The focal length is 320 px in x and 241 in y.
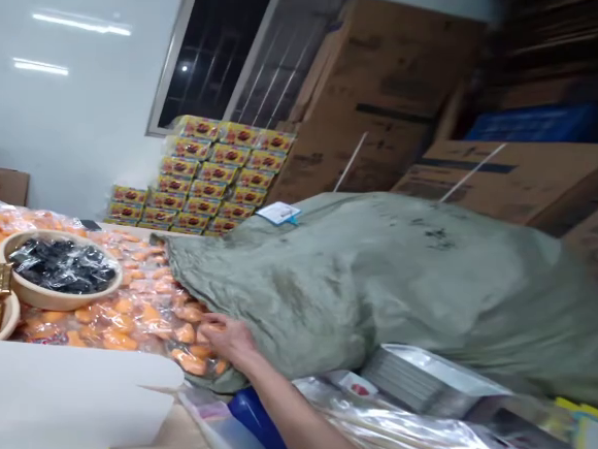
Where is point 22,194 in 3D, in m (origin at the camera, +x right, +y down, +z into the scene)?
(-1.560, -0.314, 1.565)

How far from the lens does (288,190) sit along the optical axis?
2.253 meters

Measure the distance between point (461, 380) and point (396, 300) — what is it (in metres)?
0.170

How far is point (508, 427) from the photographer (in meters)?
0.685

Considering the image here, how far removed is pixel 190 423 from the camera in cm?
39.7

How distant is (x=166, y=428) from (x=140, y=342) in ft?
0.605

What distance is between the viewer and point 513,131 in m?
2.549

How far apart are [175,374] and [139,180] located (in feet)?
5.699

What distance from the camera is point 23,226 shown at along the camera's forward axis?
61.2 centimetres

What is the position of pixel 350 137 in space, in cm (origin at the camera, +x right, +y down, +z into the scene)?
(22.2, -61.7, 226.4)

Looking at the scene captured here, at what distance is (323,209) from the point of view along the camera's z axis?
1039 mm

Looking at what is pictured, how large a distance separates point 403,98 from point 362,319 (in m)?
2.074

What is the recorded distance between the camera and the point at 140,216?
1.805 meters

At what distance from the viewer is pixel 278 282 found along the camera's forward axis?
0.731m

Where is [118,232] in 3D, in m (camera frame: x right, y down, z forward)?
(-0.564, 0.014, 1.021)

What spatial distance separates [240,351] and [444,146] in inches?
90.63

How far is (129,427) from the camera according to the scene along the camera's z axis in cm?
26.3

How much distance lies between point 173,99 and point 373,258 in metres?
2.079
